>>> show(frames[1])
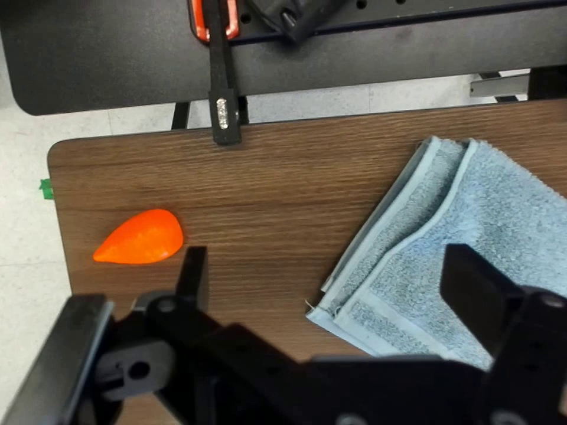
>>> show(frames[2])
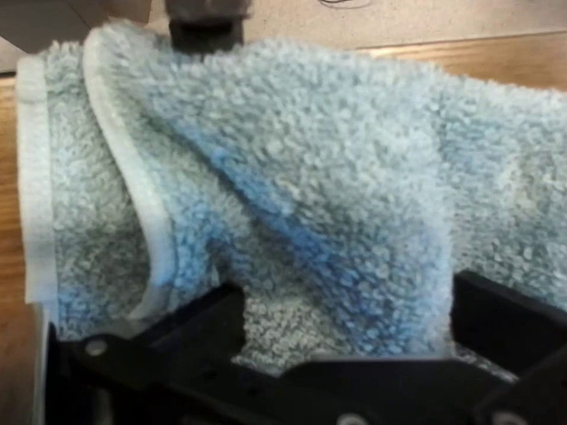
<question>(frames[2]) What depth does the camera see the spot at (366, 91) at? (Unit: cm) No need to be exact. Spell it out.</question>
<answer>Thirteen centimetres</answer>
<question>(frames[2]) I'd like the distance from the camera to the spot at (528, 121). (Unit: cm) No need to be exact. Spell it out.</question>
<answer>Thirteen centimetres</answer>
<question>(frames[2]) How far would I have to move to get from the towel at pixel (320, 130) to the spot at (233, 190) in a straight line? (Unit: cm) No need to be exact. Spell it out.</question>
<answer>Three centimetres</answer>
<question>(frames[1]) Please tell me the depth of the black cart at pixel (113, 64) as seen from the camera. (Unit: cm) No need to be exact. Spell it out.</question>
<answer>Thirty-four centimetres</answer>
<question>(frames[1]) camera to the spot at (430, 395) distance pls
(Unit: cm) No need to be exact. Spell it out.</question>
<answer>Eight centimetres</answer>
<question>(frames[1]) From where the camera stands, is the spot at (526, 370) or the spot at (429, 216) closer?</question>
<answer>The spot at (526, 370)</answer>
